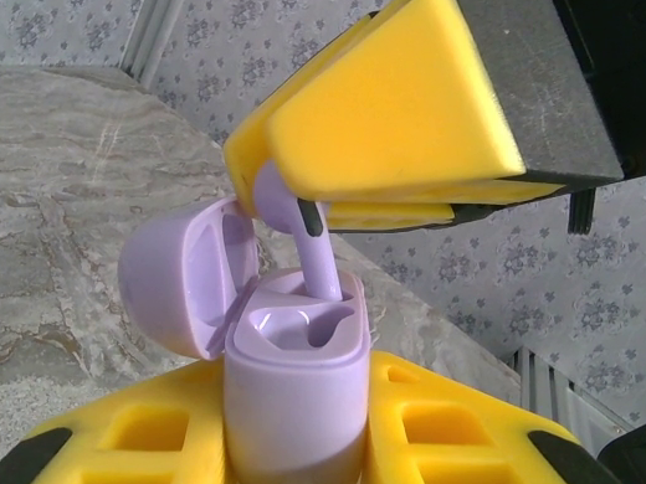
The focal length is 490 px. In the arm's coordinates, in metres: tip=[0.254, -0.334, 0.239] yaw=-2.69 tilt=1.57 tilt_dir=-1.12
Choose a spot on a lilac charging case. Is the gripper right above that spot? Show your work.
Lilac charging case: at (295, 390)
Spot straight below the gripper: (297, 381)
Error right in the image: about -0.012 m
Error up in the image: about -0.025 m
Image right, in the arm's axes = (cos(yaw), sin(yaw)) = (cos(-2.69), sin(-2.69)) = (-0.900, -0.436)
Image up, in the arm's axes = (-sin(yaw), cos(yaw)) = (0.436, -0.900)
Move = error right * image right + error up * image up = -0.012 * (-0.900, -0.436) + (-0.025) * (0.436, -0.900) = (0.000, 0.028) m
New position = tip + move = (0.254, -0.334) + (0.000, 0.028) = (0.254, -0.306) m
Distance to move = sqrt(0.000^2 + 0.028^2) = 0.028 m
Lined up (within 0.02 m)? 0.028 >= 0.02, so no
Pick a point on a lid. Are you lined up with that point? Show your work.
Lid: at (183, 278)
Spot straight below the gripper: (297, 381)
Error right in the image: about -0.029 m
Error up in the image: about -0.015 m, ignoring height (the point only appears above the landing spot because of the viewpoint)
Image right, in the arm's axes = (cos(yaw), sin(yaw)) = (cos(-2.69), sin(-2.69)) = (-0.900, -0.436)
Image up, in the arm's axes = (-sin(yaw), cos(yaw)) = (0.436, -0.900)
Move = error right * image right + error up * image up = -0.029 * (-0.900, -0.436) + (-0.015) * (0.436, -0.900) = (0.020, 0.026) m
New position = tip + move = (0.254, -0.334) + (0.020, 0.026) = (0.274, -0.308) m
Distance to move = sqrt(0.020^2 + 0.026^2) = 0.033 m
Lined up (within 0.02 m)? 0.033 >= 0.02, so no
